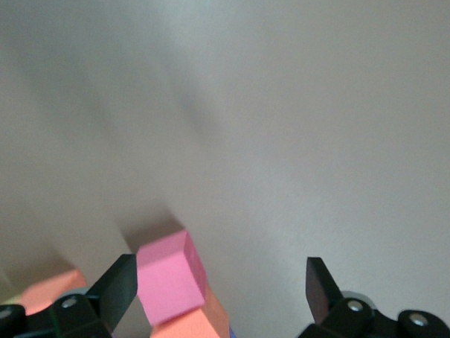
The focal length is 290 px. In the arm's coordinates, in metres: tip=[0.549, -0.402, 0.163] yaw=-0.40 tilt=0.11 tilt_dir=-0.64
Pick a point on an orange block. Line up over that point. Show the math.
Orange block: at (207, 322)
Spot straight below the gripper: (216, 200)
Offset right in the picture ≈ -0.013 m
Offset up in the picture ≈ -0.099 m
Picture right, in the arm's axes = (cos(yaw), sin(yaw)) = (cos(-0.40), sin(-0.40)) = (0.921, -0.389)
Picture up, in the arm's axes = (-sin(yaw), cos(yaw)) = (0.389, 0.921)
Move = offset right · picture right + offset up · picture up = -0.013 · (0.921, -0.389) + (-0.099) · (0.389, 0.921) = (-0.050, -0.086) m
New position = tip + move = (0.549, -0.402) + (-0.050, -0.086) = (0.499, -0.488) m
Distance to move = √((-0.050)² + (-0.086)²) = 0.099 m
Lined up already (within 0.02 m)? 0.099 ≥ 0.02, so no
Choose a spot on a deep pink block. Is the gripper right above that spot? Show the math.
Deep pink block: at (171, 271)
Spot straight below the gripper: (216, 200)
Offset right in the picture ≈ -0.045 m
Offset up in the picture ≈ -0.050 m
Picture right, in the arm's axes = (cos(yaw), sin(yaw)) = (cos(-0.40), sin(-0.40)) = (0.921, -0.389)
Picture up, in the arm's axes = (-sin(yaw), cos(yaw)) = (0.389, 0.921)
Move = offset right · picture right + offset up · picture up = -0.045 · (0.921, -0.389) + (-0.050) · (0.389, 0.921) = (-0.061, -0.029) m
New position = tip + move = (0.549, -0.402) + (-0.061, -0.029) = (0.488, -0.431) m
Distance to move = √((-0.061)² + (-0.029)²) = 0.068 m
Lined up (within 0.02 m)? 0.068 ≥ 0.02, so no
